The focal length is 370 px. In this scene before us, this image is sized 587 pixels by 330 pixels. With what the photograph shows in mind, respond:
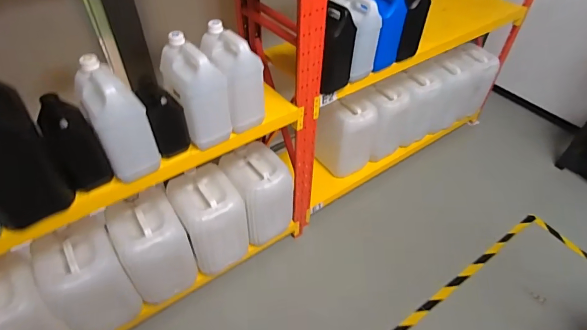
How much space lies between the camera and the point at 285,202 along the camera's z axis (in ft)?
5.095

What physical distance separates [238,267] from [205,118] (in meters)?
0.747

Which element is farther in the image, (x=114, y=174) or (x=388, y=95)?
(x=388, y=95)

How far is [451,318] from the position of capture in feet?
5.177

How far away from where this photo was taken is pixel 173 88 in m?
1.045

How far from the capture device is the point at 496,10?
6.227ft

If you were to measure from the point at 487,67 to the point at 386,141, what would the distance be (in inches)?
29.40

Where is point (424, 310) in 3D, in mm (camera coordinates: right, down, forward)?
(569, 635, 1610)

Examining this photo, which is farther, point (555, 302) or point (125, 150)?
point (555, 302)

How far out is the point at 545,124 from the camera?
2.297 meters

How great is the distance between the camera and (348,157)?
6.175 feet

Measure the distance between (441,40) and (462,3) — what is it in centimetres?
19.4

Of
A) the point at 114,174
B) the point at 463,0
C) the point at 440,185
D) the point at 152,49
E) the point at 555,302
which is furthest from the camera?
the point at 440,185

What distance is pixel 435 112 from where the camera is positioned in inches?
80.81

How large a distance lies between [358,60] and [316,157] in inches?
27.37

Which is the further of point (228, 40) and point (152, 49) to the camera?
point (152, 49)

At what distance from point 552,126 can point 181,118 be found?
7.401 feet

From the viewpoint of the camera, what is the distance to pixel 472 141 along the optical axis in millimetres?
2325

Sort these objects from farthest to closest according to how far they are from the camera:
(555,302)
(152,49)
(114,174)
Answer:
(555,302) > (152,49) > (114,174)

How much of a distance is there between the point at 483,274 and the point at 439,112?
0.874 meters

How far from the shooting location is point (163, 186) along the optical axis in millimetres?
1392

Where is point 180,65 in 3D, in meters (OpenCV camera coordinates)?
(-0.307, -0.273, 1.008)

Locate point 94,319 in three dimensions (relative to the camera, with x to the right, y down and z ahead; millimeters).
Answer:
(-717, 559, 1334)
